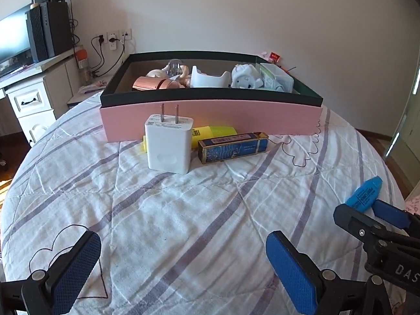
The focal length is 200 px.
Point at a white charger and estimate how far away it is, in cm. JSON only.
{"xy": [168, 145], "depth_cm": 16.9}
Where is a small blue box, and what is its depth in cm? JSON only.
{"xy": [233, 148], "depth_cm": 19.7}
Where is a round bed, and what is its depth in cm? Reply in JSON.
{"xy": [185, 220], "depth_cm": 14.8}
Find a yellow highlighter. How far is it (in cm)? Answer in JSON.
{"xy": [215, 130], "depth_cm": 21.4}
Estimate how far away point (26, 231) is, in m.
0.13
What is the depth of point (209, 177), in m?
0.18
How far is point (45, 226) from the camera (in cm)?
13.7
